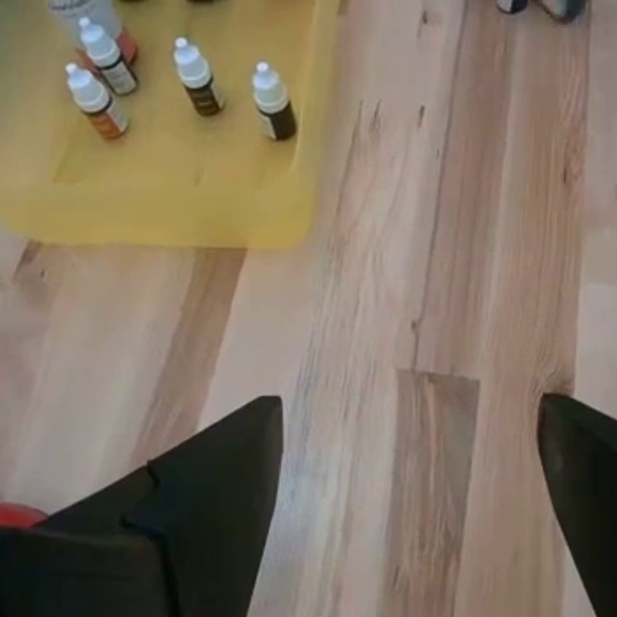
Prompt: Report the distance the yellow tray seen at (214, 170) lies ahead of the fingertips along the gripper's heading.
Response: 9.7 in

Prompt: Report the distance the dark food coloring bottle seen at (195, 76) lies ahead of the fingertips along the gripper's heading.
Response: 9.8 in

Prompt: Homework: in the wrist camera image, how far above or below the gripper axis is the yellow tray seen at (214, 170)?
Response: 1.0 in up

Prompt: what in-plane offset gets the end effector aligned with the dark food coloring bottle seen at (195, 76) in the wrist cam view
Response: 4.1 in left / 3.0 in up

